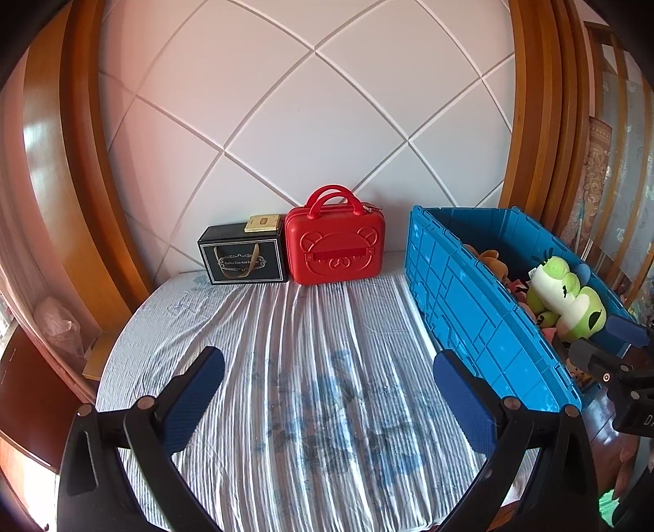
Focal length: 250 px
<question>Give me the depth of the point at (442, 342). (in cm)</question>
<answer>about 51.0 cm</answer>
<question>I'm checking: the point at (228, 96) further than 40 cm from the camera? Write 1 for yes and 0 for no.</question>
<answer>1</answer>
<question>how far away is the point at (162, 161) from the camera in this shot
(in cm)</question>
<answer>about 64.3 cm</answer>
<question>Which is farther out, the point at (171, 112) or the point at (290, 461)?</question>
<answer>the point at (171, 112)</answer>
